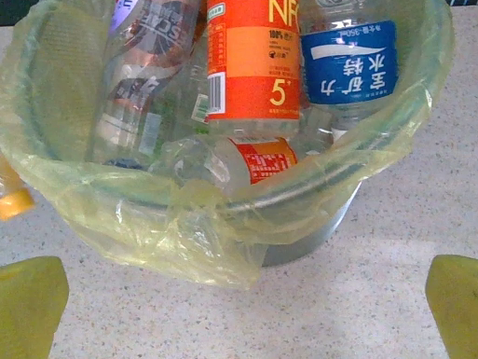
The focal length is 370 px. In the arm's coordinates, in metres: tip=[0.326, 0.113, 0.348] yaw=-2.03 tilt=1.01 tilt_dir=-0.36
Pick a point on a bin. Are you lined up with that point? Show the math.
Bin: pixel (252, 50)
Going straight down, the gripper lands at: (293, 339)
Error right in the image ≈ -0.004 m
Error up in the image ≈ 0.132 m
Image right, in the arm's axes = (cos(yaw), sin(yaw)) = (cos(-2.03), sin(-2.03)) = (-0.443, -0.896)
Image up, in the arm's axes = (-sin(yaw), cos(yaw)) = (0.896, -0.443)
Move = error right * image right + error up * image up = -0.004 * (-0.443, -0.896) + 0.132 * (0.896, -0.443) = (0.120, -0.055) m
New position = tip + move = (0.326, 0.113) + (0.120, -0.055) = (0.446, 0.058) m
Distance to move = sqrt(0.120^2 + (-0.055)^2) = 0.132 m
Lined up (within 0.02 m)? 0.132 >= 0.02, so no
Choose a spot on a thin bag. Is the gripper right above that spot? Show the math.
Thin bag: pixel (172, 228)
Going straight down, the gripper lands at: (293, 339)
Error right in the image ≈ -0.040 m
Error up in the image ≈ 0.031 m
Image right, in the arm's axes = (cos(yaw), sin(yaw)) = (cos(-2.03), sin(-2.03)) = (-0.443, -0.896)
Image up, in the arm's axes = (-sin(yaw), cos(yaw)) = (0.896, -0.443)
Move = error right * image right + error up * image up = -0.040 * (-0.443, -0.896) + 0.031 * (0.896, -0.443) = (0.045, 0.022) m
New position = tip + move = (0.326, 0.113) + (0.045, 0.022) = (0.371, 0.135) m
Distance to move = sqrt(0.045^2 + 0.022^2) = 0.050 m
Lined up (within 0.02 m)? 0.050 >= 0.02, so no
